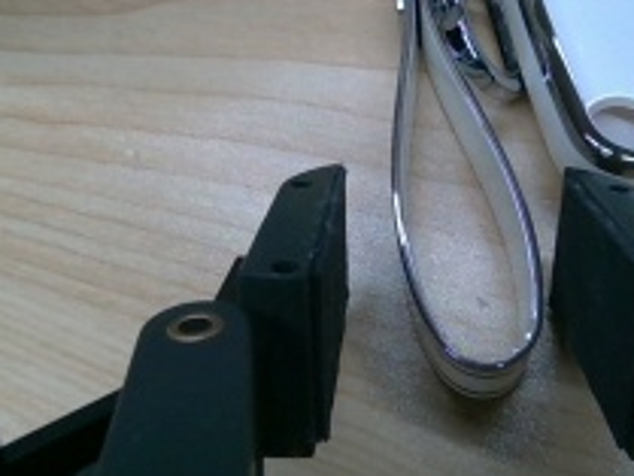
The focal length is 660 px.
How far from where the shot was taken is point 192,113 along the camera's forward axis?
0.14 m

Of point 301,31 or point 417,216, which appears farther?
point 301,31

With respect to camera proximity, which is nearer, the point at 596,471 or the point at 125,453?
the point at 125,453

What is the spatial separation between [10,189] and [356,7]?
0.08m

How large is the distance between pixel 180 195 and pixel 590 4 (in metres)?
0.09

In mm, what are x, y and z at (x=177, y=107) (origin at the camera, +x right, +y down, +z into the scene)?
(-29, -27, 140)

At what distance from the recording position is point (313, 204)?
0.09 meters

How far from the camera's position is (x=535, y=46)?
0.11m

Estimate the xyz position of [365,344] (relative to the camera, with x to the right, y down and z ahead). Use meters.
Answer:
(0.008, 0.017, 0.110)

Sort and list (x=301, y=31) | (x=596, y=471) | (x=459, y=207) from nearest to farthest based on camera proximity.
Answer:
(x=596, y=471)
(x=459, y=207)
(x=301, y=31)

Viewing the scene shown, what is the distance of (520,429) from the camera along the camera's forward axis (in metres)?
0.10

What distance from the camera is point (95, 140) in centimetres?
14.0

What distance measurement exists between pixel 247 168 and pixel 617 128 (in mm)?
69

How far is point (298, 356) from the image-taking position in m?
0.07

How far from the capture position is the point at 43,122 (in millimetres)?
145

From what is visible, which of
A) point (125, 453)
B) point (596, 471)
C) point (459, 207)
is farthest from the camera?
point (459, 207)

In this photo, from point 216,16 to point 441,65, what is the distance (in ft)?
0.20

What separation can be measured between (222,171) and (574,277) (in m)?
0.07

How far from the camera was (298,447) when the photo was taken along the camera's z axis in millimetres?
78

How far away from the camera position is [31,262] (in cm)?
13.0

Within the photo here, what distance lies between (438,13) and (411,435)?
0.245ft

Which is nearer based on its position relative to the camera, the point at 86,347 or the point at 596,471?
the point at 596,471

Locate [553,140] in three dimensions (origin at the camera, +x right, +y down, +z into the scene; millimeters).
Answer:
(40, -17, 108)
